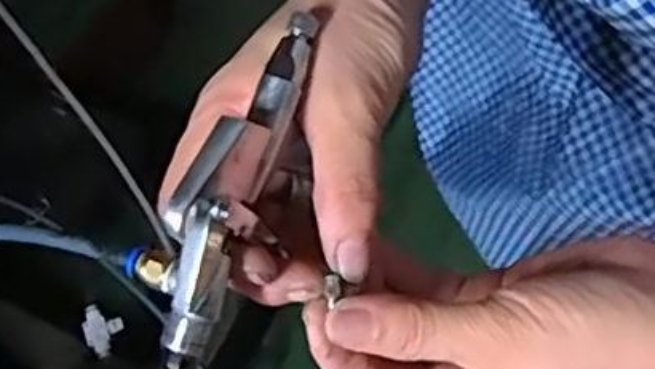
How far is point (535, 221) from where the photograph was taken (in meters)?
0.66

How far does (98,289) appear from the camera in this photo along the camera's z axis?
3.916 ft

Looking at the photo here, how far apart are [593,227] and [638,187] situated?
1.76 inches

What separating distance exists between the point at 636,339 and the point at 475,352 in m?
0.05

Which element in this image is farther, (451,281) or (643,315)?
(451,281)

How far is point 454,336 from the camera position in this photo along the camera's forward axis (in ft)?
0.96

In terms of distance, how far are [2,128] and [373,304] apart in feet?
3.92

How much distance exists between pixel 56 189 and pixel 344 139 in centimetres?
102.4

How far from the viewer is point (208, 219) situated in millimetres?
271

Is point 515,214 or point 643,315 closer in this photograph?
point 643,315

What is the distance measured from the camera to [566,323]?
0.28 m

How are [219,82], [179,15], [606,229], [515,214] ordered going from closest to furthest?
[219,82], [606,229], [515,214], [179,15]

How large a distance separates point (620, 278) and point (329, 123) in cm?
10.8

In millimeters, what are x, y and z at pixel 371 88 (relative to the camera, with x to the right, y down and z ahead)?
(15, -32, 300)

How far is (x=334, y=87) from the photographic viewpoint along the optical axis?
0.974 ft

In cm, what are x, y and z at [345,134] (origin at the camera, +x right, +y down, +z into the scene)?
(0.6, -1.6, 29.6)

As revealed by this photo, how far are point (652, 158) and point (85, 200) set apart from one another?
863mm

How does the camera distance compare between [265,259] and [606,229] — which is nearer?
[265,259]

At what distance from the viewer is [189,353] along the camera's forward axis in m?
0.28

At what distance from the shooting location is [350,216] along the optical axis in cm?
29.6

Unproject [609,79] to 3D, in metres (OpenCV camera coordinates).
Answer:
(0.157, -0.059, 0.506)

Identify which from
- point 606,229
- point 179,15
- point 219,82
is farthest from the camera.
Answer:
point 179,15

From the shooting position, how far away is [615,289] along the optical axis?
0.953 ft
